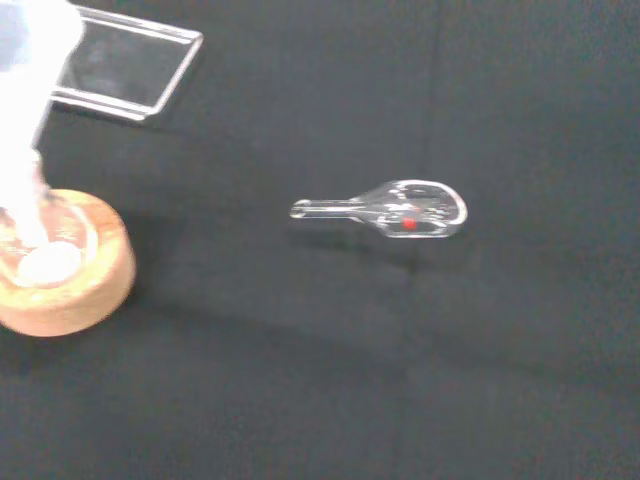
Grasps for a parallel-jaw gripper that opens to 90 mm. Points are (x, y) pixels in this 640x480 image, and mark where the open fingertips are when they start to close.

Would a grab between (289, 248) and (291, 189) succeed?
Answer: No

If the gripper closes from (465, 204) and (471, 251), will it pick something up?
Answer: No

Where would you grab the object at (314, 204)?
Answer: [[373, 186], [381, 246]]

